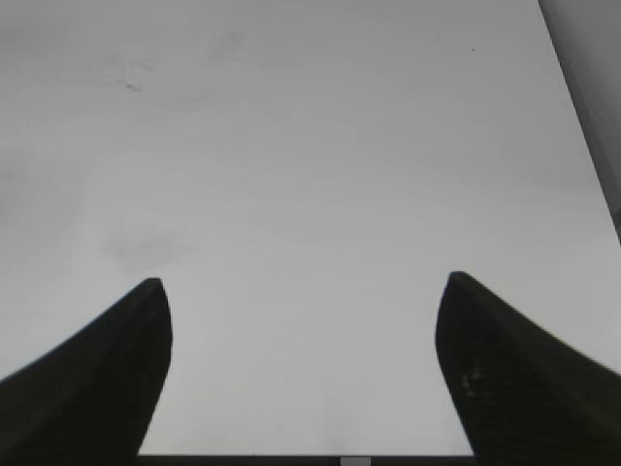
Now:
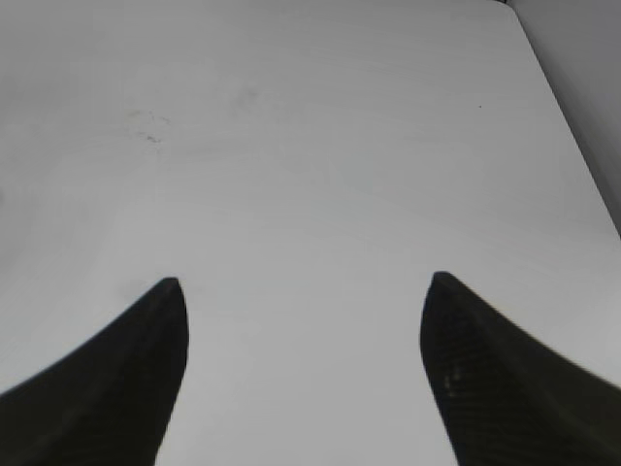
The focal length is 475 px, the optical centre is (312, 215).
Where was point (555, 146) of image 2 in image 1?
[546, 95]
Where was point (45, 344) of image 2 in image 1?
[37, 302]
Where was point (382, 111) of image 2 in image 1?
[371, 56]
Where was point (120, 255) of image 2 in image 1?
[106, 213]
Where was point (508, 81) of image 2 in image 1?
[504, 22]
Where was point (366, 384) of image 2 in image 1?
[348, 338]
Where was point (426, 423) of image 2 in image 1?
[404, 373]
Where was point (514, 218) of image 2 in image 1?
[499, 173]
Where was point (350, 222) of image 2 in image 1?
[336, 178]
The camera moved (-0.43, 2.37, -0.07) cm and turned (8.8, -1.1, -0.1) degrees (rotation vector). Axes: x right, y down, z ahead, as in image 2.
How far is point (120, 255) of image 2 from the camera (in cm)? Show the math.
In image 1: (106, 213)
Lens distortion: small
Corrected for the turn = (106, 213) rotated by (-8.8, 1.1, 0.1) degrees = (114, 286)
Disparity in y = 286 - 255 = 31 px
Pixels from centre = 286 - 215 = 71 px
Depth = (focal length × move down - pixels from centre × move ahead) / disparity = (475 × 2.37 - 71 × (-0.07)) / 31 = (1125.75 - (-4.97)) / 31 = 1130.72 / 31 = 36.5 cm
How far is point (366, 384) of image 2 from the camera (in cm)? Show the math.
In image 1: (348, 338)
Lens distortion: small
Corrected for the turn = (348, 338) rotated by (-8.8, 1.1, 0.1) degrees = (359, 420)
Disparity in y = 420 - 384 = 36 px
Pixels from centre = 420 - 215 = 205 px
Depth = (focal length × move down - pixels from centre × move ahead) / disparity = (475 × 2.37 - 205 × (-0.07)) / 36 = (1125.75 - (-14.35)) / 36 = 1140.1 / 36 = 31.7 cm
